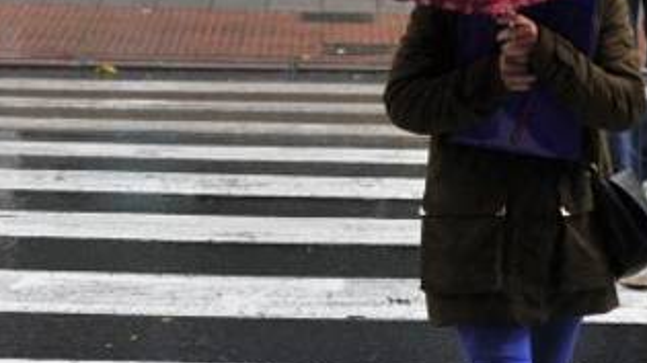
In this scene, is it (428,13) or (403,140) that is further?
(403,140)

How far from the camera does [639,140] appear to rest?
25.2 feet

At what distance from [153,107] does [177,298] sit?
476cm

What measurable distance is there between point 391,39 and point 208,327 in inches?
319

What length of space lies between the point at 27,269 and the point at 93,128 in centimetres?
347

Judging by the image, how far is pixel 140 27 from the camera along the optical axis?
1541cm

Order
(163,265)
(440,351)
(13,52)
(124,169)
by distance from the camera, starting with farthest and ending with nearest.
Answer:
(13,52), (124,169), (163,265), (440,351)

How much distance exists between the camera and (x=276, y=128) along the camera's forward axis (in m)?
11.7

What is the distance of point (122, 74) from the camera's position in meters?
14.0

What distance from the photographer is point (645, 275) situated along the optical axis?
304 inches

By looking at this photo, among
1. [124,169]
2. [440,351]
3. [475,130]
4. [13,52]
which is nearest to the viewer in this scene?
[475,130]

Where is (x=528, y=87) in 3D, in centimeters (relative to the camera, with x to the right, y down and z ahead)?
(43, -20, 458)

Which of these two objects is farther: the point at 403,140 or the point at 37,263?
the point at 403,140

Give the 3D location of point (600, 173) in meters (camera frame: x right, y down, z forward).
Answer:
(0.62, -0.02, 4.89)

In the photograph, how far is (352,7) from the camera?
16.5 metres

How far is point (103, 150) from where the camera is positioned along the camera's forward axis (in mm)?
10807

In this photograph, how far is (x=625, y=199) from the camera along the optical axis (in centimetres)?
485

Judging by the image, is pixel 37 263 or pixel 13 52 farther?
pixel 13 52

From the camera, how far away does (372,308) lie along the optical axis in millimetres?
7538

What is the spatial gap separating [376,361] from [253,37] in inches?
332

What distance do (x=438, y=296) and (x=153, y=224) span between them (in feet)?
14.1

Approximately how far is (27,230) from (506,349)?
14.3ft

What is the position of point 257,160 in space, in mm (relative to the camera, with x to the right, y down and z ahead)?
(-318, -100, 10559)
